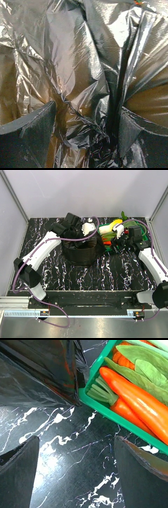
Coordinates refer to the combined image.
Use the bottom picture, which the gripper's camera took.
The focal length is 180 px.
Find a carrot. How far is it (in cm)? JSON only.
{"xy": [146, 409], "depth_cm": 27.2}
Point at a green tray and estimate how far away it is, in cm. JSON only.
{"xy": [128, 426], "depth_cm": 28.0}
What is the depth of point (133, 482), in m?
0.100
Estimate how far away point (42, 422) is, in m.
0.337
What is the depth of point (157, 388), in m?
0.272
